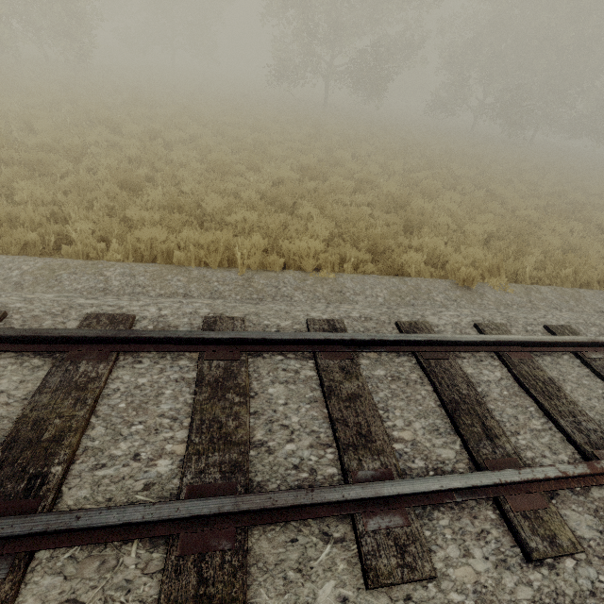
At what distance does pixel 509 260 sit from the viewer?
675 cm

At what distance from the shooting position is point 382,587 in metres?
1.91

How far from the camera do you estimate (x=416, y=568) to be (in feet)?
6.47

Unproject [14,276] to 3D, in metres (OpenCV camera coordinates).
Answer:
(-3.66, -0.33, 3.85)

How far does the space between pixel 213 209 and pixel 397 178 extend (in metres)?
7.62

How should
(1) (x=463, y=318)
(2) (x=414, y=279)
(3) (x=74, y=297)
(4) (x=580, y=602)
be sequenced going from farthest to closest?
1. (2) (x=414, y=279)
2. (1) (x=463, y=318)
3. (3) (x=74, y=297)
4. (4) (x=580, y=602)

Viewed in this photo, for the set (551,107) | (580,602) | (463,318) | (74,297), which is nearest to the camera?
(580,602)

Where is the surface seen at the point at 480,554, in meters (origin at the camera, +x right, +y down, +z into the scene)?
(1.27, 1.79, 2.14)

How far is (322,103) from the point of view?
30250 mm

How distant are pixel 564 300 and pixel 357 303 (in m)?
4.26

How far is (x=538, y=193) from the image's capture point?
42.2 feet

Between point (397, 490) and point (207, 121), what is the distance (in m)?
16.0

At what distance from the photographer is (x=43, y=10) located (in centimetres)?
1777

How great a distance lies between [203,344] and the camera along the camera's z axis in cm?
313

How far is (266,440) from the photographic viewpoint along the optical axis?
254 cm

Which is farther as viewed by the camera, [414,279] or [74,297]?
[414,279]

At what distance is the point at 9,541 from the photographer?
175cm

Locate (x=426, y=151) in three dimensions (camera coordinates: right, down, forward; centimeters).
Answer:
(688, -834, 1673)

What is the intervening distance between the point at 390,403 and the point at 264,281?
2523 millimetres

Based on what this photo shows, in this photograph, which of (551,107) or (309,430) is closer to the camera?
(309,430)

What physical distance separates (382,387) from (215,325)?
1.95 meters
